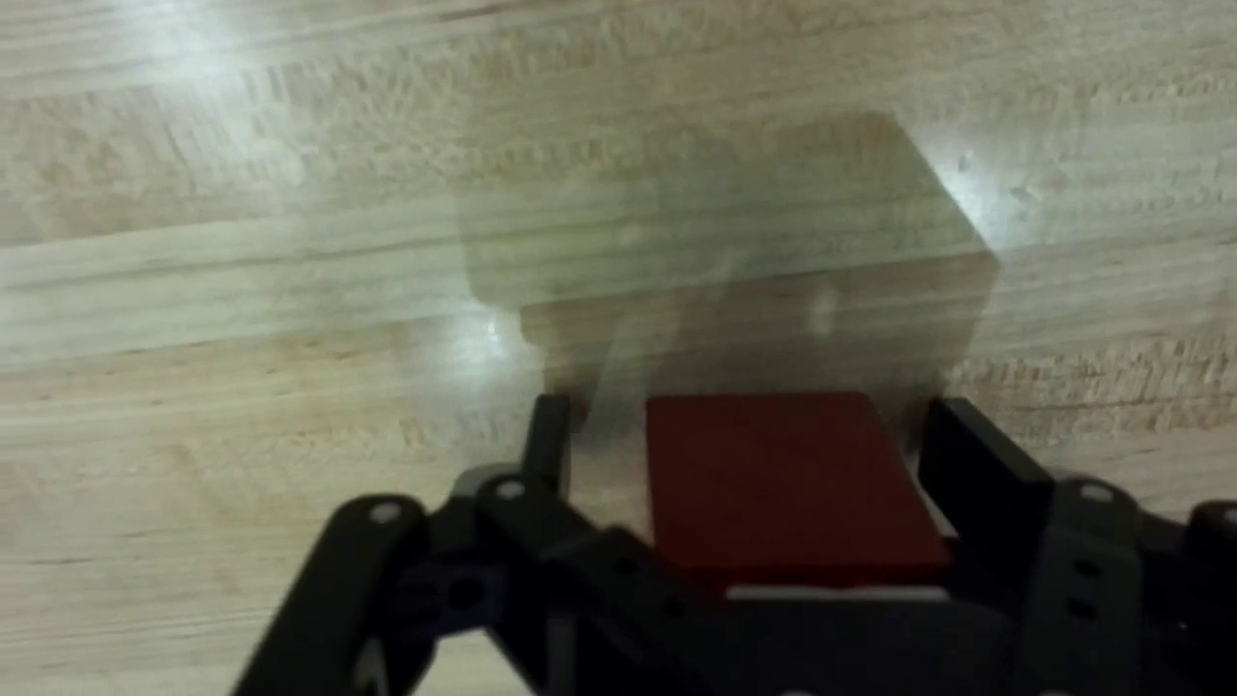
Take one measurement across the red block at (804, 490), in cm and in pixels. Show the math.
Real size ≈ 5.0 cm
Edge pixels: (648, 494), (917, 488)
Size in pixels = √((917 - 648)² + (494 - 488)²) = 269 px
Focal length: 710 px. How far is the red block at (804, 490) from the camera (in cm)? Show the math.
Distance from the camera = focal length × real size / size in pixels = 710 × 5.0 / 269 = 13.2 cm
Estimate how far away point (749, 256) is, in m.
0.14
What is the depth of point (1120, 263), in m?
0.14
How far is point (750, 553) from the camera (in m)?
0.12
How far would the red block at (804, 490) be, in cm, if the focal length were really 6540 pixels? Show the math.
Distance from the camera = focal length × real size / size in pixels = 6540 × 5.0 / 269 = 121.6 cm
